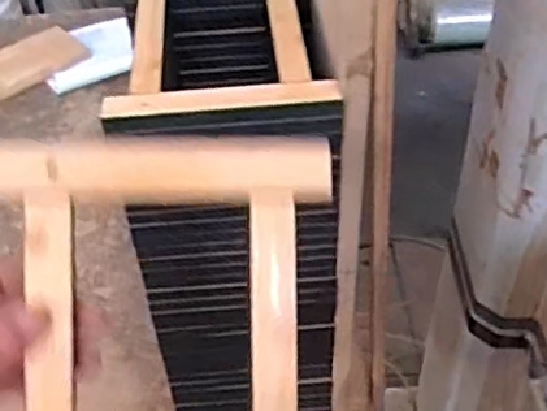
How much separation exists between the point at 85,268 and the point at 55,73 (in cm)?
63.2

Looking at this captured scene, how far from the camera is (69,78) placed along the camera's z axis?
1.57 meters

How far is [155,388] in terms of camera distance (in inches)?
38.38

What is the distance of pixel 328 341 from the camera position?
2.585ft

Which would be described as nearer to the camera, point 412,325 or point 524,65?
point 524,65

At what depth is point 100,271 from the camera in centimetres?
115.5

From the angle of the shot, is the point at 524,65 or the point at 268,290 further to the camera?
the point at 524,65

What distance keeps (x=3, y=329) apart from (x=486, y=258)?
33.28 inches

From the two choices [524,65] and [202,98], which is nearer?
[202,98]

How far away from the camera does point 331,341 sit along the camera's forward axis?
2.562 feet

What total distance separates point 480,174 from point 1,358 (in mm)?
876

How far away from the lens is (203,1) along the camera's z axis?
730 millimetres

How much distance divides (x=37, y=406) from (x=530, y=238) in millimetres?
784

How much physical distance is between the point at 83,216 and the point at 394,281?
1.14 meters

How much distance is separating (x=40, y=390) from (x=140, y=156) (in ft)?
0.45

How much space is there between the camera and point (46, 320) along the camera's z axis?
0.36 meters

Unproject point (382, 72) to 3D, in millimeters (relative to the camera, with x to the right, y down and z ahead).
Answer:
(83, -102, 568)

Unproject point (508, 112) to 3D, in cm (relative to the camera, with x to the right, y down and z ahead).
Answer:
(29.6, -11.7, 94.4)

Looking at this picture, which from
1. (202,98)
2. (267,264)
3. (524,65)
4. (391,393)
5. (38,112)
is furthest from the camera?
(391,393)

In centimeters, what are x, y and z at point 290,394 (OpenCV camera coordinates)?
(0.9, 10.0, 38.6)

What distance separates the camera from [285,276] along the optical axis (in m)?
0.39

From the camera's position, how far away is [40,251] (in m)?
0.37

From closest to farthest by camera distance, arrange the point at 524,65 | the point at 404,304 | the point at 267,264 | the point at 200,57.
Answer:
the point at 267,264 < the point at 200,57 < the point at 524,65 < the point at 404,304
